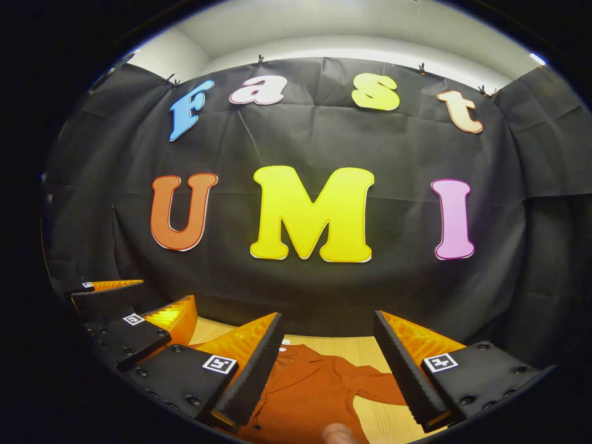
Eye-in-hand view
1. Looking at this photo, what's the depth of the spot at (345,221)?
About 59.0 cm from the camera.
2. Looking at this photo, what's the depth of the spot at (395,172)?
About 57.2 cm from the camera.
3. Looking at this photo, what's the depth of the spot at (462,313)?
About 50.2 cm from the camera.
